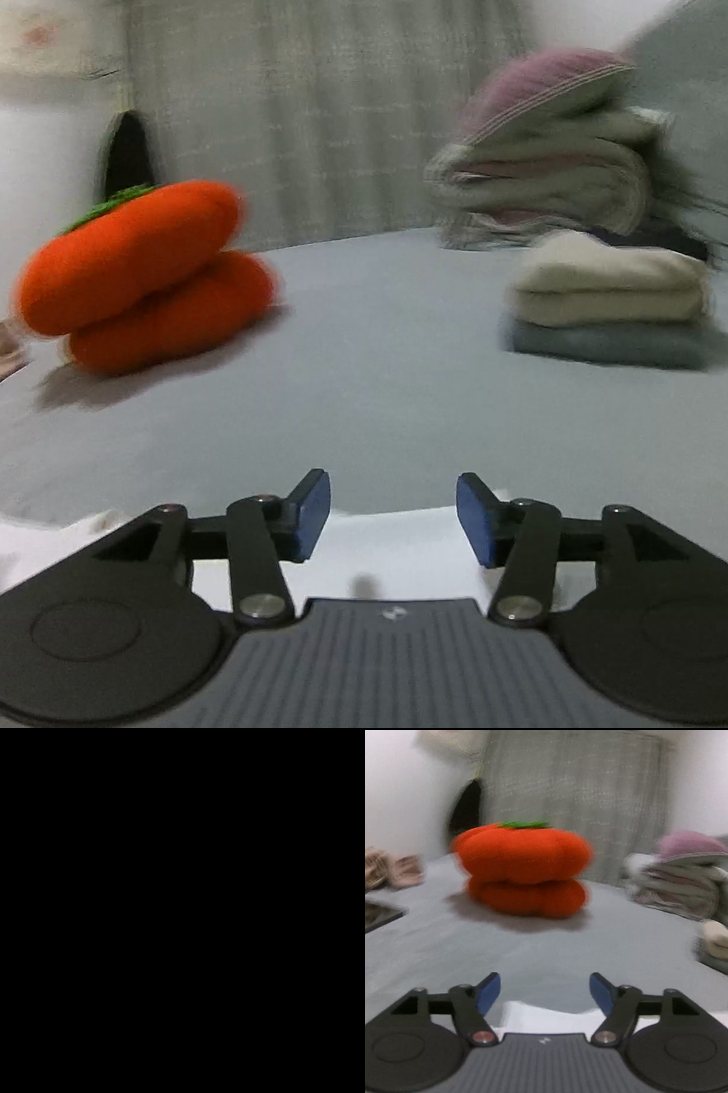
The camera sees the folded cream garment located at (605, 278) at a depth of 0.32 m.
Seen from the camera, point (599, 69) lies at a depth of 0.61 m.
The distance of point (273, 34) from the folded cream garment located at (605, 278) is about 2.59 m.
Relative to the camera, point (273, 34) sits at a depth of 1.98 m.
